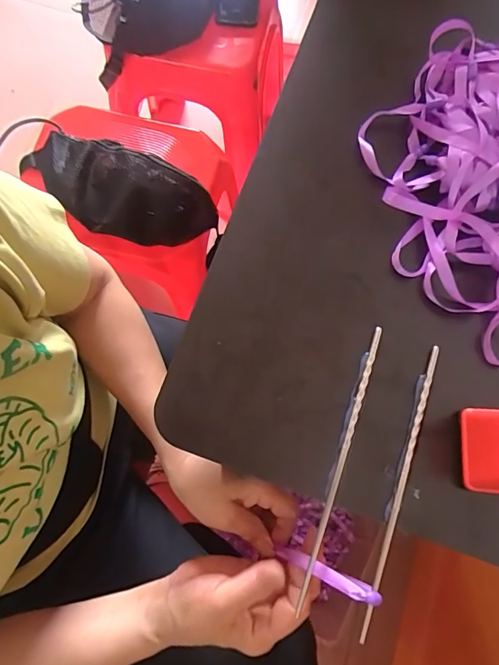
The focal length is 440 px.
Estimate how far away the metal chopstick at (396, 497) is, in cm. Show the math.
Opposite edges: (434, 345), (360, 643)
True size ≈ 23.5 cm
Apparent size = sqrt((434 - 360)^2 + (643 - 345)^2) = 307 px
Distance from the camera = focal length * true size / apparent size = 440 * 23.5 / 307 = 33.7 cm
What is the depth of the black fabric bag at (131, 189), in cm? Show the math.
Opposite edges: (24, 157), (217, 227)
True size ≈ 30.4 cm
Apparent size = sqrt((217 - 24)^2 + (227 - 157)^2) = 205 px
Distance from the camera = focal length * true size / apparent size = 440 * 30.4 / 205 = 65.2 cm
